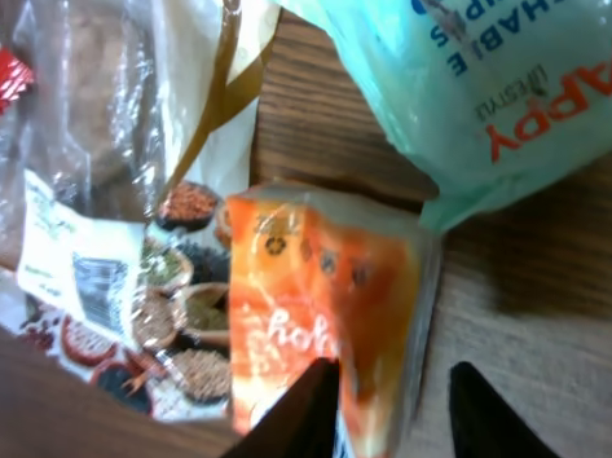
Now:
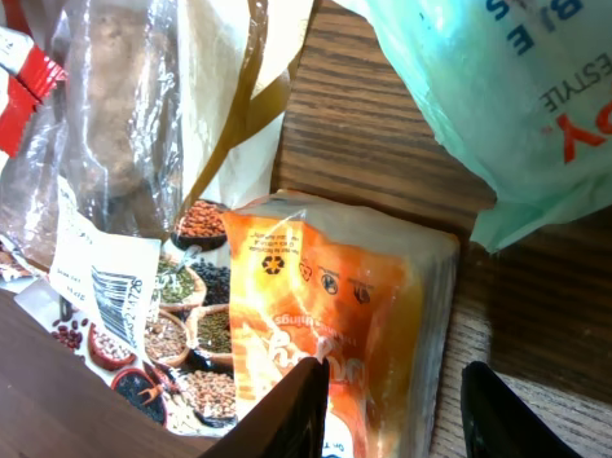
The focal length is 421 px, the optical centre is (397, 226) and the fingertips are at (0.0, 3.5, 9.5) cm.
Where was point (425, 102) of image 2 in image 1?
[378, 108]
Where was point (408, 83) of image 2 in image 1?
[364, 91]
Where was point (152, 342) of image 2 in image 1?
[139, 325]
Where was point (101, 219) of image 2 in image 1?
[83, 204]
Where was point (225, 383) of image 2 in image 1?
[216, 360]
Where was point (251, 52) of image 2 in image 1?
[225, 40]
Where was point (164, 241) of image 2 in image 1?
[148, 224]
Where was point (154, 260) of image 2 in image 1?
[139, 243]
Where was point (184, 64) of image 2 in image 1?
[161, 51]
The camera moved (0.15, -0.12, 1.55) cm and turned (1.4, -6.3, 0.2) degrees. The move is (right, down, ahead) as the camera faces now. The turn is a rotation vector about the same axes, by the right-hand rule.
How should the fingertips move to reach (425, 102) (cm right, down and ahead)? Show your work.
Same point in image 1: (378, 108)
Lens distortion: small
Without the rotation = (378, 108) rotated by (-1.4, 6.3, -0.2) degrees = (424, 119)
Parallax in y = 119 − 102 = 17 px
Pixels from centre = 119 − 226 = -107 px
Depth = (focal length × move down − pixels from centre × move ahead) ÷ parallax = (421 × (-0.12) − (-107) × 1.55) ÷ 17 = (-50.52 − (-165.85)) ÷ 17 = 115.33 ÷ 17 = 6.8 cm
Right of the camera = (x − centre x) × depth ÷ focal length = (425 − 397) × 6.8 ÷ 421 = 0.5 cm
Down from the camera = (y − centre y) × depth ÷ focal length = (102 − 226) × 6.8 ÷ 421 = -2.0 cm
From the fingertips = (right, down, depth) − fingertips = (0.5, -2.0, 6.8) − (0.0, 3.5, 9.5) = (0.5, -5.5, -2.7) cm
Between the fingers? no
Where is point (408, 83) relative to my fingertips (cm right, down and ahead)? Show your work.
Same point in image 1: (364, 91)
Lens distortion: small
Without the rotation = (364, 91) rotated by (-1.4, 6.3, -0.2) degrees = (410, 103)
Parallax in y = 103 − 83 = 20 px
Pixels from centre = 103 − 226 = -123 px
Depth = (focal length × move down − pixels from centre × move ahead) ÷ parallax = (421 × (-0.12) − (-123) × 1.55) ÷ 20 = (-50.52 − (-190.65)) ÷ 20 = 140.13 ÷ 20 = 7.0 cm
Right of the camera = (x − centre x) × depth ÷ focal length = (408 − 397) × 7.0 ÷ 421 = 0.2 cm
Down from the camera = (y − centre y) × depth ÷ focal length = (83 − 226) × 7.0 ÷ 421 = -2.4 cm
From the fingertips = (right, down, depth) − fingertips = (0.2, -2.4, 7.0) − (0.0, 3.5, 9.5) = (0.2, -5.9, -2.5) cm
Between the fingers? no
